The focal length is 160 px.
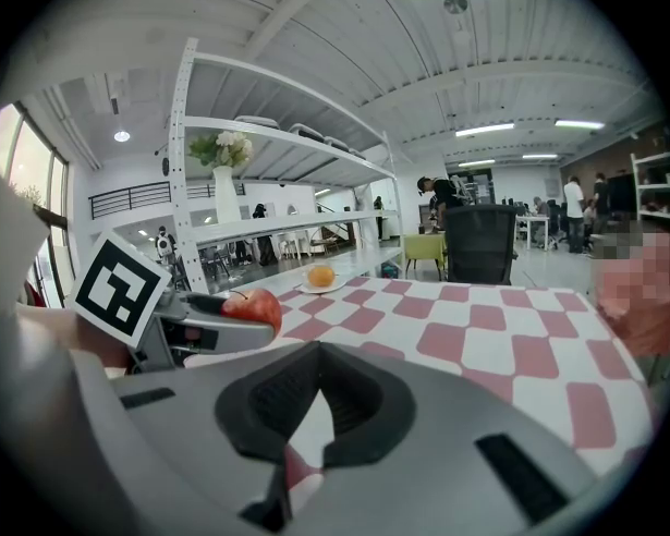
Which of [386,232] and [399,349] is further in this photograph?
[386,232]

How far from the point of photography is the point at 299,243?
3998 mm

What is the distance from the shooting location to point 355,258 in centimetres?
155.4

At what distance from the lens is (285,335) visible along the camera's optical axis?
0.30 m

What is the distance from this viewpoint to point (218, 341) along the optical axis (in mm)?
120

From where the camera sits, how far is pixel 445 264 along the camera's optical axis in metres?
2.10

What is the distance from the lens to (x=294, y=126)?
825mm

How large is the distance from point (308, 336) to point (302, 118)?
1455mm

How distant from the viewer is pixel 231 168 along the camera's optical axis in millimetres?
528

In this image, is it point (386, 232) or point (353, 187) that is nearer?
point (353, 187)

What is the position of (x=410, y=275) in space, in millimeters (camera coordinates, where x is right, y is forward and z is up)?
(1231, 2577, -119)

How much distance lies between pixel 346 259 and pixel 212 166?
1250 mm

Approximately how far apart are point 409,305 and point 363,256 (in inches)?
50.79

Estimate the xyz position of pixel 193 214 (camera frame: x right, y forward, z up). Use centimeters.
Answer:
(-456.2, 413.6, 173.0)

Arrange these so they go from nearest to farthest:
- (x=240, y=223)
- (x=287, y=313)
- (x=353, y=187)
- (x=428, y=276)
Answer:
(x=287, y=313)
(x=240, y=223)
(x=353, y=187)
(x=428, y=276)

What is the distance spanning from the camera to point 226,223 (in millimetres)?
482

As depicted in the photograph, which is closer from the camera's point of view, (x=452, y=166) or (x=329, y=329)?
(x=329, y=329)

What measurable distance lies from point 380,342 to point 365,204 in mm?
1982

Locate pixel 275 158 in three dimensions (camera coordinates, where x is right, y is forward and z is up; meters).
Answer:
(-0.364, 0.861, 0.675)

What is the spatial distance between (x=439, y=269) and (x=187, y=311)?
254.6cm

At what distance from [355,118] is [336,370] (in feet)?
5.40

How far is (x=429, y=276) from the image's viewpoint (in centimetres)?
238.9

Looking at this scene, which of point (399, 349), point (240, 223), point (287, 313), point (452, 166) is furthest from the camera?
point (452, 166)
